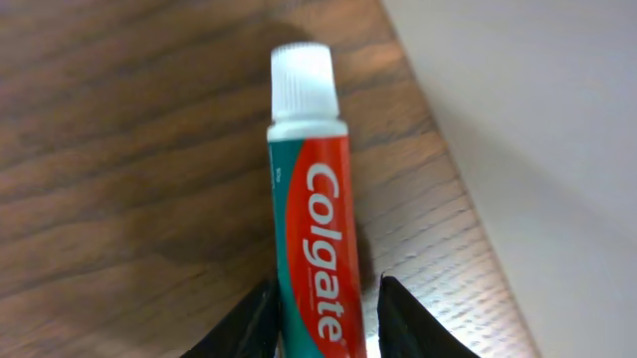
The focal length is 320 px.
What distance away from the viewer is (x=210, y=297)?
99mm

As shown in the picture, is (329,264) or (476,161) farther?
(476,161)

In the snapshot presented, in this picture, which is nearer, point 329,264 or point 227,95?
point 329,264

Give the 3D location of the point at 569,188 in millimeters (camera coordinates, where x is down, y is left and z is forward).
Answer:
(3, -82, 106)

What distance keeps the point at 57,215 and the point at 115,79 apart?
0.04m

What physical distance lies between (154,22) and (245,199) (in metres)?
0.06

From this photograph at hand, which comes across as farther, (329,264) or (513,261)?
(513,261)

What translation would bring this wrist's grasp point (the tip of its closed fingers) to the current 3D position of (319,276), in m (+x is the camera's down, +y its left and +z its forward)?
(-0.011, -0.001, -0.019)

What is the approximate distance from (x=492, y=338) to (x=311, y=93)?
99 millimetres

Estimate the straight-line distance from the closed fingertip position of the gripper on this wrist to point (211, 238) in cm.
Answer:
3.6

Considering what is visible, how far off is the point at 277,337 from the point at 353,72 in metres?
0.08

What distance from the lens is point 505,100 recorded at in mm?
103

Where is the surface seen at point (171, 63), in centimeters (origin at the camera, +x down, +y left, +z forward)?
(-3.5, 4.4, 9.6)

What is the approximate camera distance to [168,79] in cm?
9.6

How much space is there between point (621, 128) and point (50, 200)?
18.2 cm

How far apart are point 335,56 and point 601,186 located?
98 millimetres

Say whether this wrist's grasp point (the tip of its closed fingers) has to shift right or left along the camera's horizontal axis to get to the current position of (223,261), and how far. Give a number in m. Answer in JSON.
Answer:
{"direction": "left", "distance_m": 0.029}

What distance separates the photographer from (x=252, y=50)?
0.318ft

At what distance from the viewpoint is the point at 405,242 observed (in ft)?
0.34

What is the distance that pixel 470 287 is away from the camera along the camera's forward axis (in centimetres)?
10.5

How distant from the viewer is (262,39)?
97mm

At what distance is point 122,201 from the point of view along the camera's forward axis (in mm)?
96

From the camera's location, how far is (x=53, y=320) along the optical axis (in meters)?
0.10

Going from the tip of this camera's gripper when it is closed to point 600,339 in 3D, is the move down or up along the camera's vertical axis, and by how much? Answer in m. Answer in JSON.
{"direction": "down", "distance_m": 0.021}

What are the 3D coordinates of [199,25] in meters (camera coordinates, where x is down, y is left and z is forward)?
(-0.046, 0.036, 0.096)
